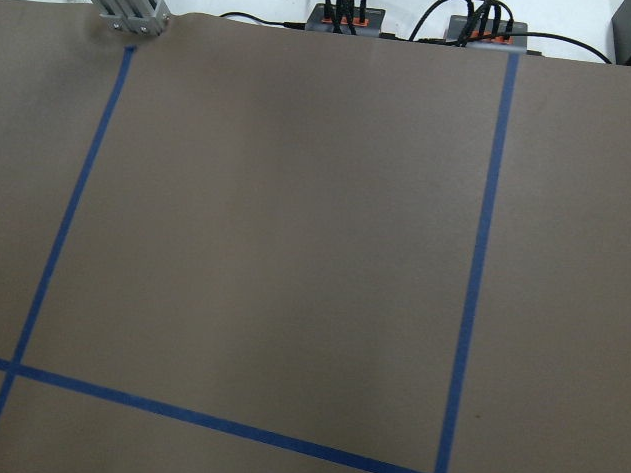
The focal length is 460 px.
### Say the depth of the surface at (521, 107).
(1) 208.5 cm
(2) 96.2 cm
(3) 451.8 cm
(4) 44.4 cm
4

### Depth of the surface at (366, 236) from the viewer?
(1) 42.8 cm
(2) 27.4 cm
1

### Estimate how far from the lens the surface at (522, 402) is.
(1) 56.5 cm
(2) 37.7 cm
2

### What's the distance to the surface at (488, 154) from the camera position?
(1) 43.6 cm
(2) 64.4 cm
1

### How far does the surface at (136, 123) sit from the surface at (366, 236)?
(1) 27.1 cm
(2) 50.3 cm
1

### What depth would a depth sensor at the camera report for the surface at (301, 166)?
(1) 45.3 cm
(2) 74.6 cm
1

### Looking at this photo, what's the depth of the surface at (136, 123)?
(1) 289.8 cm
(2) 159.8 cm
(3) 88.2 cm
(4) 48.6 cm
4

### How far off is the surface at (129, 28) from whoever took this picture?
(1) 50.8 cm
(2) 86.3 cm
1

